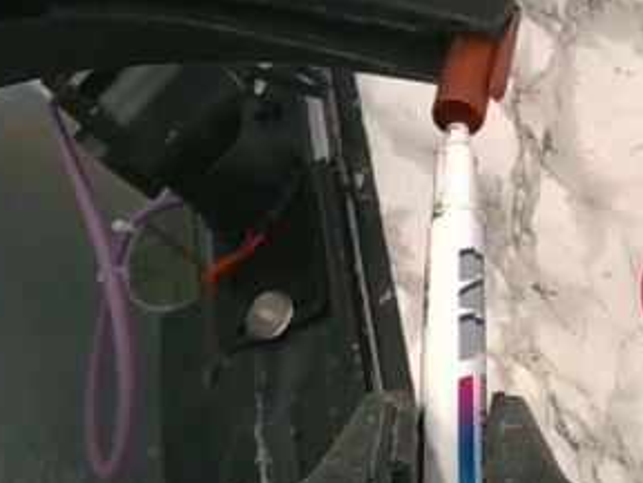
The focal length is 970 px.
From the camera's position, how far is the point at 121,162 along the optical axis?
499 mm

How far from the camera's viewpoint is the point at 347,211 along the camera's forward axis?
557 mm

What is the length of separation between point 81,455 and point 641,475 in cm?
32.7

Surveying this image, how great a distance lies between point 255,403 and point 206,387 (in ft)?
0.124

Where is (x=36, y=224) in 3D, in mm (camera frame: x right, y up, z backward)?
(-191, 10, -710)

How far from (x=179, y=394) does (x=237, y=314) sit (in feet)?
0.178

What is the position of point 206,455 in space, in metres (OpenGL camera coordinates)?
(-0.058, -0.112, -0.523)

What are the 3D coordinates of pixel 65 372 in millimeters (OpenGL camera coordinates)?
(-151, -80, -617)

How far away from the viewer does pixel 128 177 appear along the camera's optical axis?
1.669ft

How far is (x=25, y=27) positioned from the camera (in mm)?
180

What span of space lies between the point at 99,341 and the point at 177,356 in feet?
0.206

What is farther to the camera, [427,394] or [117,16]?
[117,16]

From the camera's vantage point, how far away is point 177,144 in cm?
49.7

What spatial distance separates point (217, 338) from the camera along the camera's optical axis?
1.834 ft

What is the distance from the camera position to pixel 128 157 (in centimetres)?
49.2

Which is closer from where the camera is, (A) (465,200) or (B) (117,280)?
(A) (465,200)

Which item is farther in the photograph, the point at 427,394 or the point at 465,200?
the point at 465,200

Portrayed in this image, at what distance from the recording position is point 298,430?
1.629 ft

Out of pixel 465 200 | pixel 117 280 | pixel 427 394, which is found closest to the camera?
pixel 427 394

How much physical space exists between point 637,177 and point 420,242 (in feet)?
0.395

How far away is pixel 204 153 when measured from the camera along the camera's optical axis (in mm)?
519

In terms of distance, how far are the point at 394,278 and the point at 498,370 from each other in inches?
3.45

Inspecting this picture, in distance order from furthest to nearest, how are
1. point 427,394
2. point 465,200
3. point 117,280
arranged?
point 117,280, point 465,200, point 427,394
